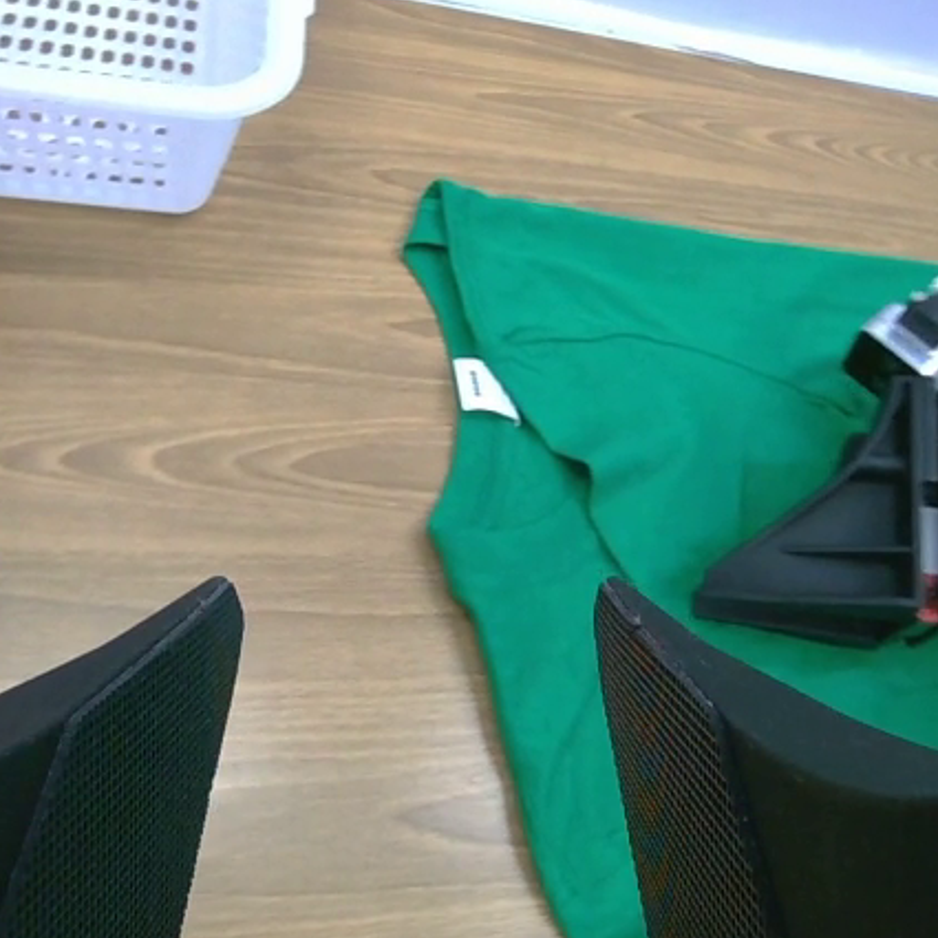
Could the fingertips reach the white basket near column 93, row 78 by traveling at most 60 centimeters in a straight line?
Yep
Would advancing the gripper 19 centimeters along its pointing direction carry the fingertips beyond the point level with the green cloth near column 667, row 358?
Nope
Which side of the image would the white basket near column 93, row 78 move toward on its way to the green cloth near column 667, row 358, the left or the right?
Right
